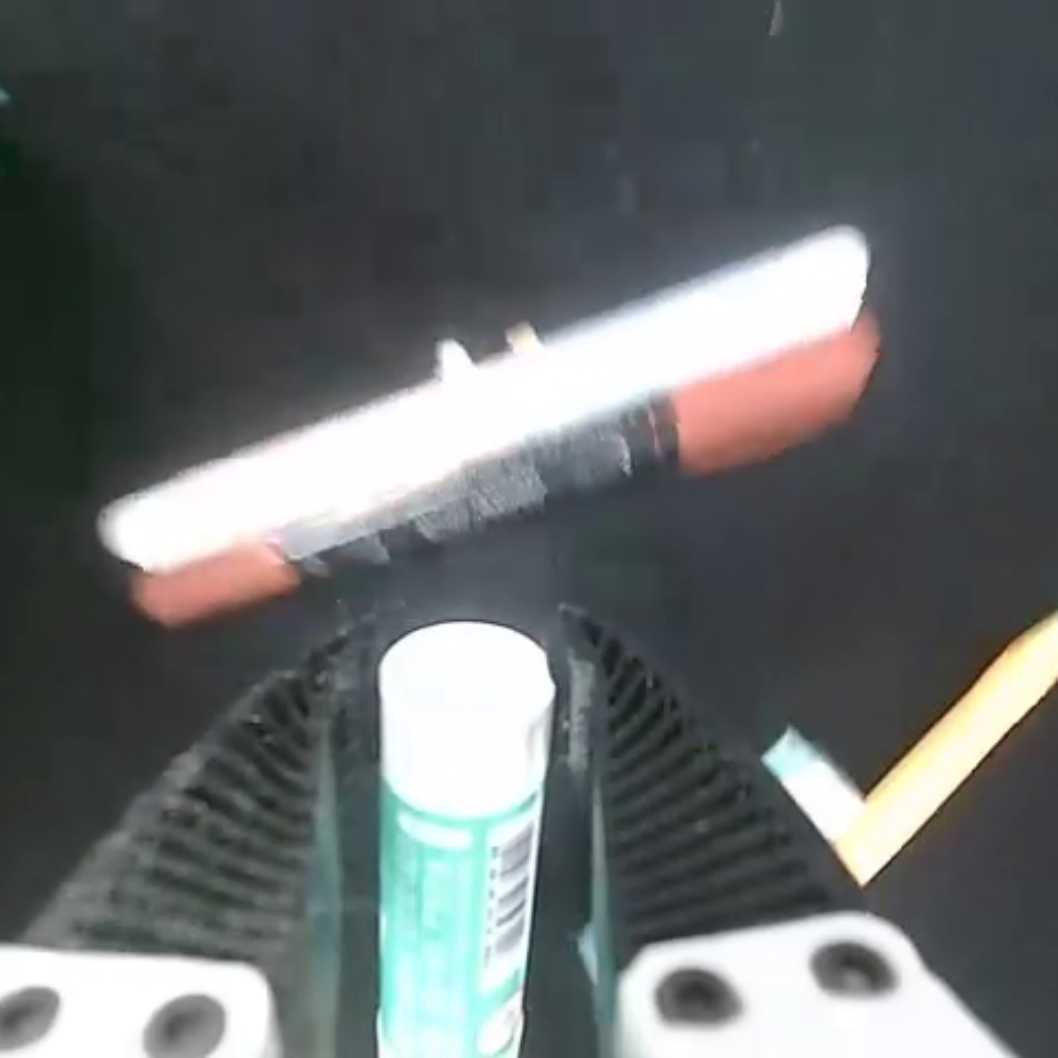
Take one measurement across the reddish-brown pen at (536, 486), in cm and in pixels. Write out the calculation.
Actual size ~ 14.0 cm
Edge pixels: (161, 621), (871, 366)
Size in pixels = sqrt((871 - 161)**2 + (621 - 366)**2) = 754 px
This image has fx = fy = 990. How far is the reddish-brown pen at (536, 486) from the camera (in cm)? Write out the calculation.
Depth = focal length * actual size / size in pixels = 990 * 14.0 / 754 = 18.4 cm
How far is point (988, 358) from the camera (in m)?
0.194
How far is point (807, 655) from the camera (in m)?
0.200
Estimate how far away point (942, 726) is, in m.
0.205
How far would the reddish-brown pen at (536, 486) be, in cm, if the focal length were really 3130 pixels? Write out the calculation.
Depth = focal length * actual size / size in pixels = 3130 * 14.0 / 754 = 58.1 cm
